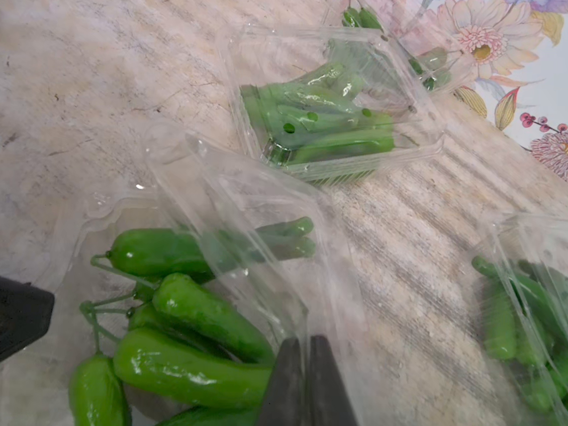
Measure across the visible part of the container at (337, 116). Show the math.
Real span ≈ 17.3 cm
Edges: (234, 117), (413, 78)
Span in pixels = sqrt((413 - 234)^2 + (117 - 78)^2) = 183 px
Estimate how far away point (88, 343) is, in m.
0.18
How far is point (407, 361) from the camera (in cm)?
24.2
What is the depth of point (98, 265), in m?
0.20
